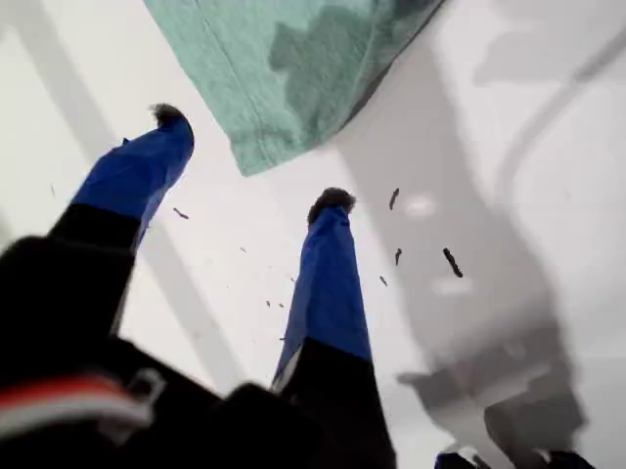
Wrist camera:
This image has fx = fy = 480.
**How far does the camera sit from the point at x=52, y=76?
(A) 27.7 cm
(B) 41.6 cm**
(A) 27.7 cm

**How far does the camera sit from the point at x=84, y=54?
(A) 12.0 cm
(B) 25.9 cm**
(B) 25.9 cm

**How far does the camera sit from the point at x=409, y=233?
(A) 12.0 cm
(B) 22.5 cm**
(B) 22.5 cm

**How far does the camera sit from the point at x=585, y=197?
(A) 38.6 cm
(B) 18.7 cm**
(B) 18.7 cm

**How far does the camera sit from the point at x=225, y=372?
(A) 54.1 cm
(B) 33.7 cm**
(B) 33.7 cm

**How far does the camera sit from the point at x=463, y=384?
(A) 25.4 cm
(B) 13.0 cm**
(A) 25.4 cm

